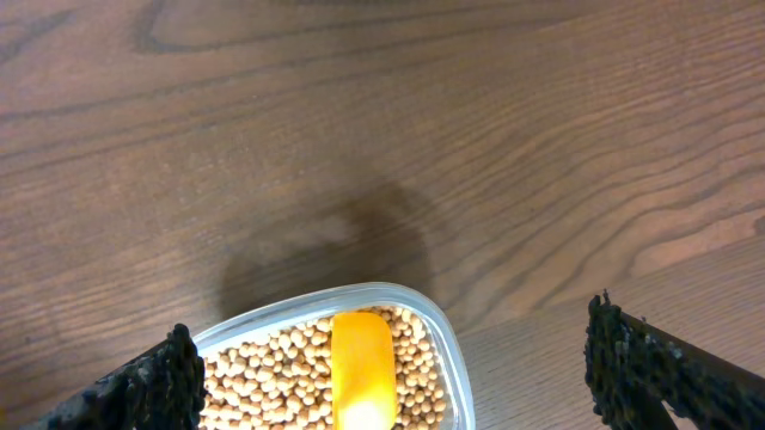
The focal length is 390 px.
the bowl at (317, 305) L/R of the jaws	left
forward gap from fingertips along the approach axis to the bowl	0.091 m
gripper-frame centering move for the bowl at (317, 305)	left by 0.032 m / down by 0.056 m
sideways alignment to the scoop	left by 0.007 m
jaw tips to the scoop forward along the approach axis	0.054 m
